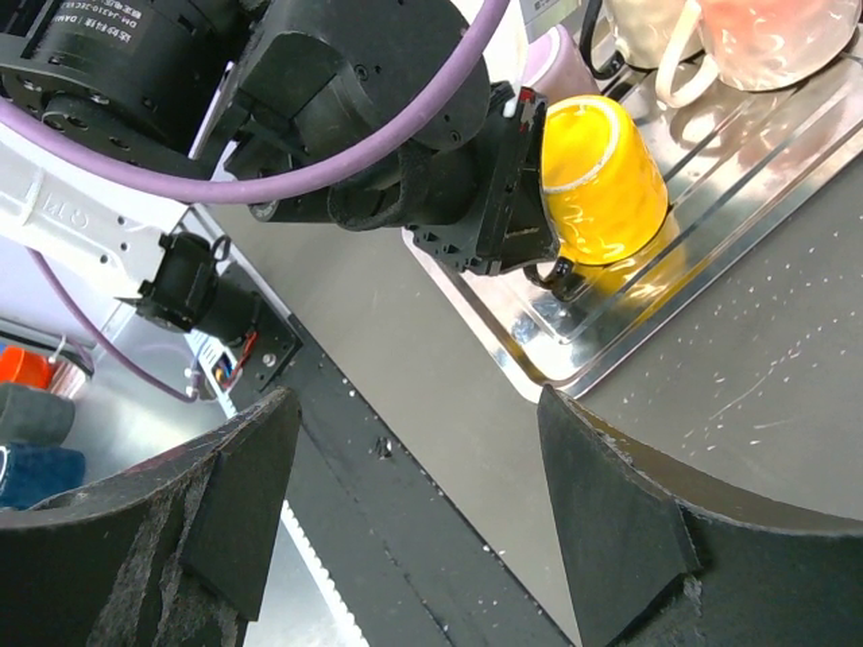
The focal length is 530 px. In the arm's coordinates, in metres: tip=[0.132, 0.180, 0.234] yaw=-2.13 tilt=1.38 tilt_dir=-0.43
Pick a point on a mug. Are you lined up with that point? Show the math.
Mug: at (762, 43)
Spot straight below the gripper: (625, 503)
Gap right in the image ≈ 0.140 m
Gap up in the image ≈ 0.259 m
Image right, in the arm's axes = (cos(yaw), sin(yaw)) = (cos(-2.13), sin(-2.13)) = (-0.531, -0.848)
Image up, in the arm's axes = (-sin(yaw), cos(yaw)) = (0.848, -0.531)
Move = gap right × image right + gap up × image up = 0.140 × (-0.531, -0.848) + 0.259 × (0.848, -0.531) = (0.145, -0.256) m
New position = tip + move = (0.132, 0.180) + (0.145, -0.256) = (0.277, -0.076) m
Distance to move = √(0.145² + (-0.256)²) = 0.294 m
Lined up (within 0.02 m)? 0.294 ≥ 0.02, so no
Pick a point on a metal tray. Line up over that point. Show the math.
Metal tray: at (742, 158)
Spot straight below the gripper: (625, 503)
Gap right in the image ≈ 0.115 m
Gap up in the image ≈ 0.215 m
Image right, in the arm's axes = (cos(yaw), sin(yaw)) = (cos(-2.13), sin(-2.13)) = (-0.531, -0.848)
Image up, in the arm's axes = (-sin(yaw), cos(yaw)) = (0.848, -0.531)
Move = gap right × image right + gap up × image up = 0.115 × (-0.531, -0.848) + 0.215 × (0.848, -0.531) = (0.121, -0.212) m
New position = tip + move = (0.132, 0.180) + (0.121, -0.212) = (0.253, -0.032) m
Distance to move = √(0.121² + (-0.212)²) = 0.244 m
Lined up already (within 0.02 m)? 0.244 ≥ 0.02, so no
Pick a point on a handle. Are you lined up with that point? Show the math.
Handle: at (708, 73)
Spot straight below the gripper: (625, 503)
Gap right in the image ≈ 0.111 m
Gap up in the image ≈ 0.281 m
Image right, in the arm's axes = (cos(yaw), sin(yaw)) = (cos(-2.13), sin(-2.13)) = (-0.531, -0.848)
Image up, in the arm's axes = (-sin(yaw), cos(yaw)) = (0.848, -0.531)
Move = gap right × image right + gap up × image up = 0.111 × (-0.531, -0.848) + 0.281 × (0.848, -0.531) = (0.179, -0.243) m
New position = tip + move = (0.132, 0.180) + (0.179, -0.243) = (0.311, -0.063) m
Distance to move = √(0.179² + (-0.243)²) = 0.302 m
Lined up (within 0.02 m)? 0.302 ≥ 0.02, so no
